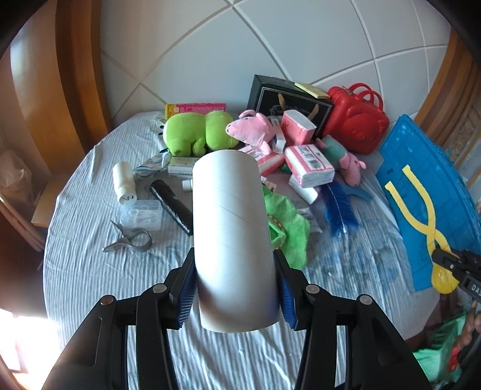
What would you say the width of the white cardboard tube at (234,260) is in centimetres?
4.1 cm

Of the two, the red bear-faced bag and the white cardboard tube at (234,260), which is closest to the camera?
the white cardboard tube

How far from the camera would you say the dark box is in centimetres?
48.9 cm

How far is the green plush at (188,132) from me, looking through this camera in centimetres?
43.5 cm

